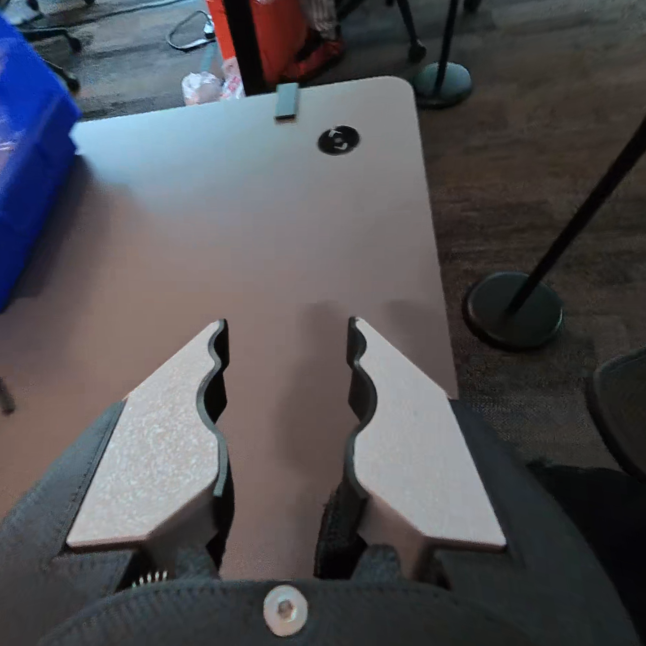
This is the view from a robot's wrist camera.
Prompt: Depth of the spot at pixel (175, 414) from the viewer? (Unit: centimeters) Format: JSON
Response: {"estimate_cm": 8.2}

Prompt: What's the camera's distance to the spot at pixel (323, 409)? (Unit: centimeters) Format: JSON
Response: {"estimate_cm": 20.7}

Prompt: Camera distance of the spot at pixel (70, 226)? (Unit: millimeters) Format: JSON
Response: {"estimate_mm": 300}

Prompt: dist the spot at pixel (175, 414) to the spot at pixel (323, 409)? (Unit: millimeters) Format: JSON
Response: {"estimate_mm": 133}

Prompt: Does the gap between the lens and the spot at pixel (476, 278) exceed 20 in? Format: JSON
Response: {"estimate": true}

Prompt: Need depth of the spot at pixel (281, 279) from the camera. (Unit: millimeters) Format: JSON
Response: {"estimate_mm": 256}

